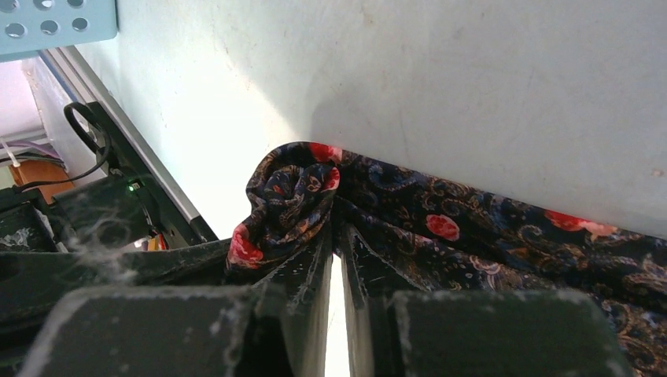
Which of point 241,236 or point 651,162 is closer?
point 651,162

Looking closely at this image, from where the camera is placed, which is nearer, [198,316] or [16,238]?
[198,316]

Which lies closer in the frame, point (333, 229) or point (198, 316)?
point (198, 316)

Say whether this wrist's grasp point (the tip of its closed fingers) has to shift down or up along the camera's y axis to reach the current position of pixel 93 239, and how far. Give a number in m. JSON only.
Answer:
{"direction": "down", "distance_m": 0.021}

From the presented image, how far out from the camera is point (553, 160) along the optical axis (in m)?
0.089

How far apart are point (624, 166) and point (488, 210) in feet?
0.113

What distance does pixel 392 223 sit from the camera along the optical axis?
131 millimetres

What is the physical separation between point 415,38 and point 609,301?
0.087m

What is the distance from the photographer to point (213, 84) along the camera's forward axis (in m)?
0.179

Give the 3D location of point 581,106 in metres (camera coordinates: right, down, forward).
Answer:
(0.059, -0.020, 0.081)

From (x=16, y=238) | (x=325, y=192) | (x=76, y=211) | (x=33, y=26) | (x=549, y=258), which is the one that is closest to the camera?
(x=549, y=258)

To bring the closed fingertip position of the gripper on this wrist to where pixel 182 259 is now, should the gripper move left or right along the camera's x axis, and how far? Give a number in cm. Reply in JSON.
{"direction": "left", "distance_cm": 4.5}

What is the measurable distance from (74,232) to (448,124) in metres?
0.283

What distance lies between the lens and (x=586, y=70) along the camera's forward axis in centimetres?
7.7

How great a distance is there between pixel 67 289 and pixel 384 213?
3.87 inches

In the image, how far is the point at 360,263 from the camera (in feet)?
0.322

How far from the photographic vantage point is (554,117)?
85mm

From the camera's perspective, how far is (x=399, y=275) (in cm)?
8.8

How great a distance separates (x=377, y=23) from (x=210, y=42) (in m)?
0.098

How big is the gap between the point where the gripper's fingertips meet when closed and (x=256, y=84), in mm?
75

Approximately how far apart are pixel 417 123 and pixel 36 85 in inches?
21.61

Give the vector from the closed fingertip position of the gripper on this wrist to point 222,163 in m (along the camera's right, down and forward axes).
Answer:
(-0.069, -0.033, 0.058)

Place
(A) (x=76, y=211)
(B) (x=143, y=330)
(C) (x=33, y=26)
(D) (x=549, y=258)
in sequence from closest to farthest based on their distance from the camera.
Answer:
(B) (x=143, y=330), (D) (x=549, y=258), (C) (x=33, y=26), (A) (x=76, y=211)

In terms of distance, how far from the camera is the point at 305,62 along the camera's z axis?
132 millimetres

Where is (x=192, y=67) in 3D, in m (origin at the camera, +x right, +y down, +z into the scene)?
(-0.080, -0.067, 0.186)

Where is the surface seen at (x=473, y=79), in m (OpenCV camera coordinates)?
(0.038, -0.031, 0.094)

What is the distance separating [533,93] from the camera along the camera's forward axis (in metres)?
0.086
